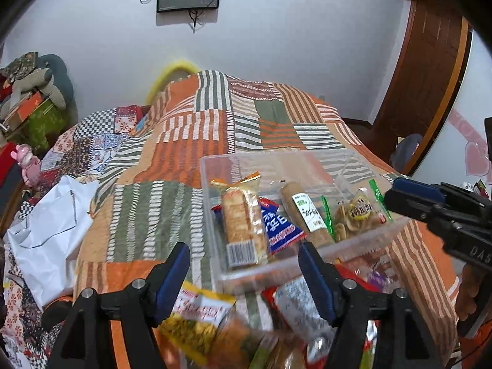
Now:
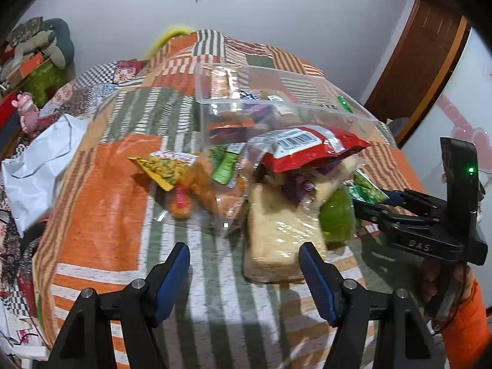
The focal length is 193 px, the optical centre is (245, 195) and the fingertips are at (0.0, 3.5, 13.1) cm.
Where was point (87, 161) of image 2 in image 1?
[98, 279]
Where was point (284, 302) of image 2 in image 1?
out of view
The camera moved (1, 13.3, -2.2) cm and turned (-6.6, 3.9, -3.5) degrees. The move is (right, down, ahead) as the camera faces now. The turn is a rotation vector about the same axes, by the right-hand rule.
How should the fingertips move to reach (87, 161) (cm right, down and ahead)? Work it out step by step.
In image 1: (98, 279)
Lens distortion: too large to triangulate
Depth by eye ≈ 21.1 cm
Right of the camera ≈ -23.5 cm
Down from the camera ≈ -5.0 cm
From the fingertips = (right, down, depth) − fingertips = (-23.5, -5.0, 21.1) − (0.0, 3.5, 13.1) = (-23.5, -8.5, 8.0) cm
Is that point where the fingertips would close? no
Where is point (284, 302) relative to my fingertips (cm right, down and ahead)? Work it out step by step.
In image 1: out of view, so can't triangulate
Depth by eye ≈ 13.1 cm
Right of the camera ≈ 3.0 cm
Down from the camera ≈ 8.3 cm
From the fingertips = (right, down, depth) − fingertips = (3.0, 8.3, 13.1) − (0.0, 3.5, 13.1) = (3.0, 4.8, 0.0) cm
Is that point where the fingertips would close? no
